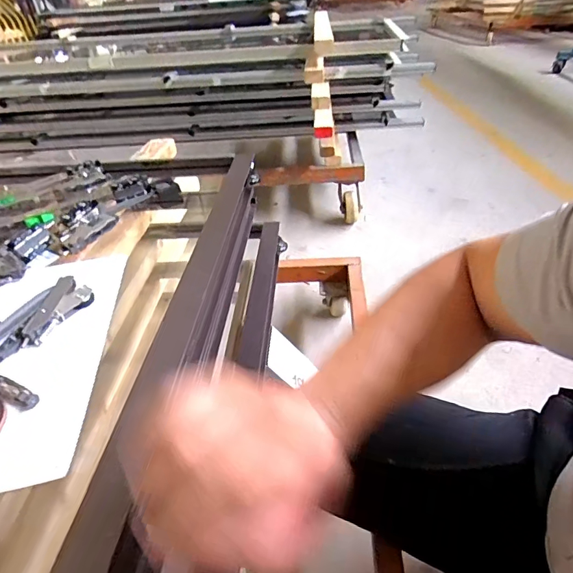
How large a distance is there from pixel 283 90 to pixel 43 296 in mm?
1492

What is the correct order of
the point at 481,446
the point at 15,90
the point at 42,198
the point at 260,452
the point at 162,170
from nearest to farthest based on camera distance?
the point at 260,452 < the point at 481,446 < the point at 42,198 < the point at 162,170 < the point at 15,90

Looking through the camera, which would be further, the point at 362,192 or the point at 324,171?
the point at 362,192

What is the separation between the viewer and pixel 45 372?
1.260ft

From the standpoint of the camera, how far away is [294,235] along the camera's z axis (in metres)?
1.54

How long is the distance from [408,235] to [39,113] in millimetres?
1779

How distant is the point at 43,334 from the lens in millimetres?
425

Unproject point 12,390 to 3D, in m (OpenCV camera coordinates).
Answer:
(-0.228, 0.087, 0.366)

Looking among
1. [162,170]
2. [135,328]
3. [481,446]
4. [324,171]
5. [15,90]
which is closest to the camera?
[481,446]

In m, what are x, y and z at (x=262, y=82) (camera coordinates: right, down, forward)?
(-0.089, -0.791, 1.656)

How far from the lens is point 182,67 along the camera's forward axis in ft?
5.48

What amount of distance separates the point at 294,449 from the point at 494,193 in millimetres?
1775

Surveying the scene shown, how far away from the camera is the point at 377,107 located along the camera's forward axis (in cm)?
167.7

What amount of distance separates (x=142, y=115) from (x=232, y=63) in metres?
0.64

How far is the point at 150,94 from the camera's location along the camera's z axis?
1.89 metres

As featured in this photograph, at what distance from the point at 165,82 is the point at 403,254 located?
1.10 meters

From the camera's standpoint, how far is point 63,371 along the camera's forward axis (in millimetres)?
382

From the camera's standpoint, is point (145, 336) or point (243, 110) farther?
point (243, 110)

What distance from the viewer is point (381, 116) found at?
167.7 centimetres

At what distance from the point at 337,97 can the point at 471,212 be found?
710 millimetres

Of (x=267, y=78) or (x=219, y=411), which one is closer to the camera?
(x=219, y=411)

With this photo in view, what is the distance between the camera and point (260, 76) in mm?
1632

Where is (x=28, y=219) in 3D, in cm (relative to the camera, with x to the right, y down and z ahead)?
(-35.6, -9.3, 60.9)
